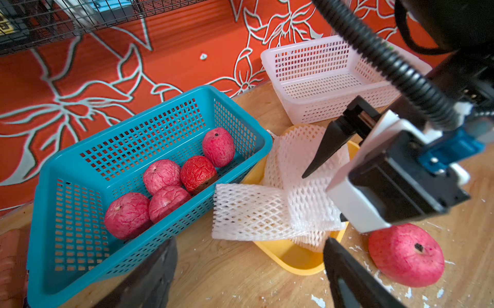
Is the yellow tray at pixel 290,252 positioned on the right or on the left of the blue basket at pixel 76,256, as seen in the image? right
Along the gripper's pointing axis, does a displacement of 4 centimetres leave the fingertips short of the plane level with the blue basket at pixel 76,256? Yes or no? yes
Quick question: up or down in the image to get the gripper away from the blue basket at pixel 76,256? up
